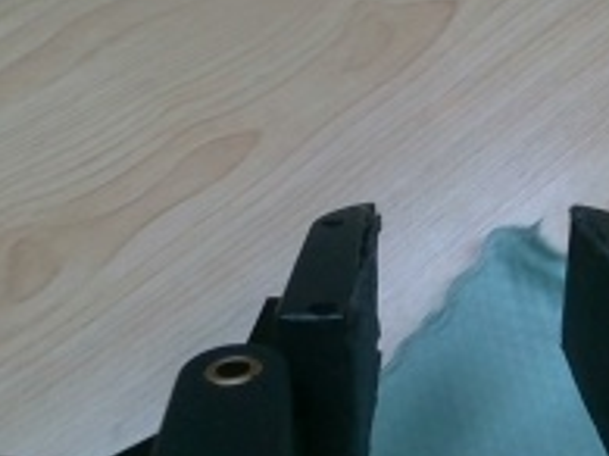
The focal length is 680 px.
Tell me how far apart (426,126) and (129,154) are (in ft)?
0.235

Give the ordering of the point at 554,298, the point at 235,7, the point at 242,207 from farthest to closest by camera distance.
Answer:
the point at 235,7 → the point at 242,207 → the point at 554,298

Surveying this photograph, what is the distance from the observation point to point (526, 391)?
12.9cm

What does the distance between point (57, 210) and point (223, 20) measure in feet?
0.221

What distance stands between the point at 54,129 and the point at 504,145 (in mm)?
110

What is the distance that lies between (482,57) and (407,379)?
88 mm

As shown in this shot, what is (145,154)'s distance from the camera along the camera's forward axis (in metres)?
0.170

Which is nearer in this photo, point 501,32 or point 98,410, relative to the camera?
point 98,410

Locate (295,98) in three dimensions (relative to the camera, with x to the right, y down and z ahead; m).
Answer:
(-0.002, -0.033, 0.173)

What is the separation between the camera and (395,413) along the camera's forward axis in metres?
0.131

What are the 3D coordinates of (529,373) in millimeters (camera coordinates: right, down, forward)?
(45, 29, 131)

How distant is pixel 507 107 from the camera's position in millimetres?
164

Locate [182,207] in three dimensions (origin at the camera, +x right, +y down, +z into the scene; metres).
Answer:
(-0.027, -0.005, 0.161)

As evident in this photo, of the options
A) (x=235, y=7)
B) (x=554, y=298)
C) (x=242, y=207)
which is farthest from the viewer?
(x=235, y=7)

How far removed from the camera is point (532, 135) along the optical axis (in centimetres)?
15.9

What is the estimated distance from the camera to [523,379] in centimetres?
13.0

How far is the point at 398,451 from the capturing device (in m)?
0.127

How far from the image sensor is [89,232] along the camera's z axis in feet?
0.526

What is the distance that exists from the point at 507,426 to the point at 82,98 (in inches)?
5.10

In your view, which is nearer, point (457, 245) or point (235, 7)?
point (457, 245)

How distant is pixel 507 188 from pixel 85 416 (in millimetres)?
101

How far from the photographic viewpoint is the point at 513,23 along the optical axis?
0.583ft

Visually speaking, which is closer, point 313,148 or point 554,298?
point 554,298
